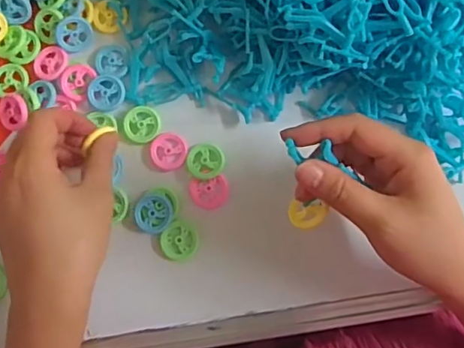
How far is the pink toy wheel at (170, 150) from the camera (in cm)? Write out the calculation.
Endpoints: (147, 152), (188, 152)
Actual span ~ 3.2 cm
Span in pixels = 188 - 147 = 41 px
Focal length ~ 520 px
Depth = focal length * actual span / span in pixels = 520 * 3.2 / 41 = 40.6 cm
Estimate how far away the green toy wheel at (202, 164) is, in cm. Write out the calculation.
Endpoints: (184, 163), (225, 163)
Actual span ~ 3.2 cm
Span in pixels = 225 - 184 = 41 px
Depth = focal length * actual span / span in pixels = 520 * 3.2 / 41 = 40.6 cm
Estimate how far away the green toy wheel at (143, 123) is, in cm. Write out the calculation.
Endpoints: (120, 125), (161, 125)
Actual span ~ 3.3 cm
Span in pixels = 161 - 120 = 41 px
Depth = focal length * actual span / span in pixels = 520 * 3.3 / 41 = 41.9 cm
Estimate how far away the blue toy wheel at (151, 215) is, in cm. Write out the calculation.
Endpoints: (154, 190), (154, 235)
Actual span ~ 3.5 cm
Span in pixels = 235 - 190 = 45 px
Depth = focal length * actual span / span in pixels = 520 * 3.5 / 45 = 40.4 cm
